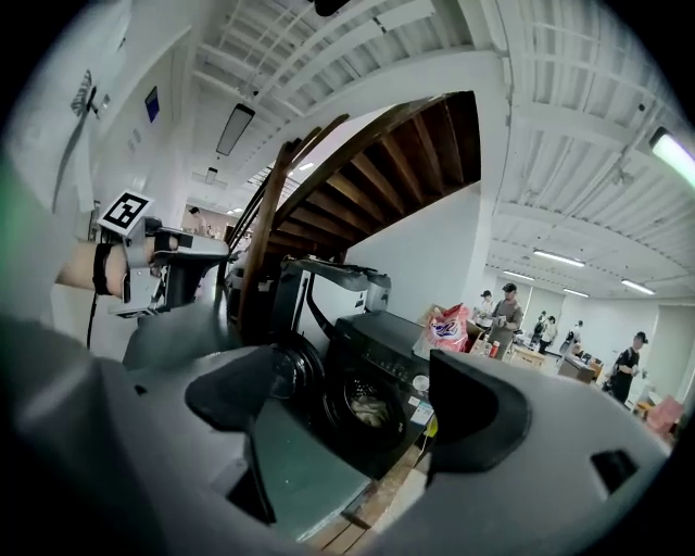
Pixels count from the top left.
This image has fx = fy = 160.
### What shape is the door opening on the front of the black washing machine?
Round

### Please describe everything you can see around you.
My gripper's jaws are in the foreground, facing a dark front-loading machine with its door open and something pale inside. Behind it a wooden staircase rises beside a white wall, and on the left an arm holds another device with a black-and-white marker on it. On the right, several people stand around tables in a bright room with a white ceiling and strip lights.

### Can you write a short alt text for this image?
Fisheye view past a gripper's jaws of a black front-loading washing machine near a wooden staircase, with people working in the background.

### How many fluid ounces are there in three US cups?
Three US cups is 24 US fluid ounces.

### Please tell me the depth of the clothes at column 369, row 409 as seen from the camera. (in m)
0.78

